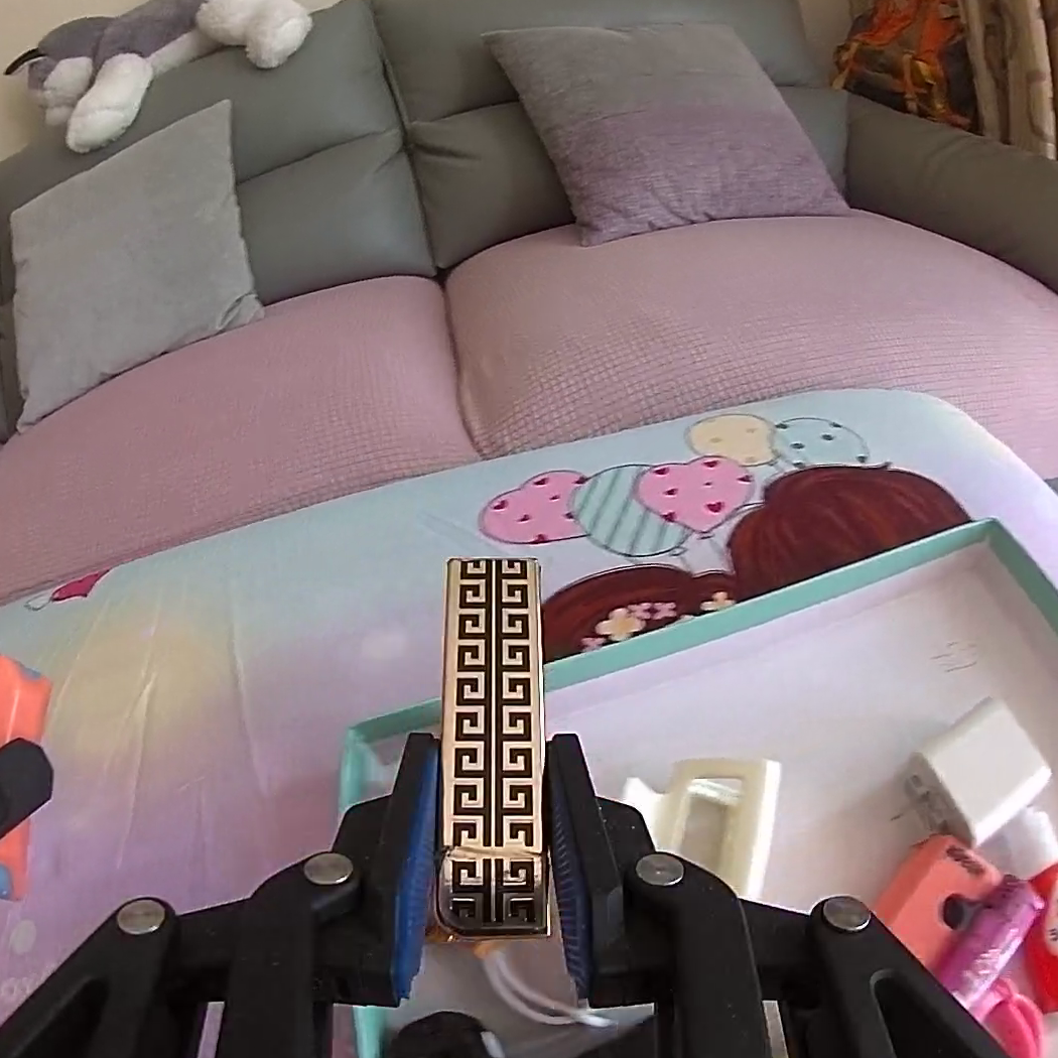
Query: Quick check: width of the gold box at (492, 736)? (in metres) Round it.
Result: It's about 0.02m across.
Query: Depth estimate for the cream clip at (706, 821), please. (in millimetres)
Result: That's 168mm.
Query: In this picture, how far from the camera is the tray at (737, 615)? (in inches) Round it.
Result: 8in, roughly.
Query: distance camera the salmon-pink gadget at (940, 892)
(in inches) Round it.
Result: Approximately 5in.
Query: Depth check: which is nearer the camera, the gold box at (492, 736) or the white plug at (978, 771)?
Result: The closer one is the gold box.
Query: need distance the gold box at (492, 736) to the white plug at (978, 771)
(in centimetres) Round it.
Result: Estimated: 16cm.
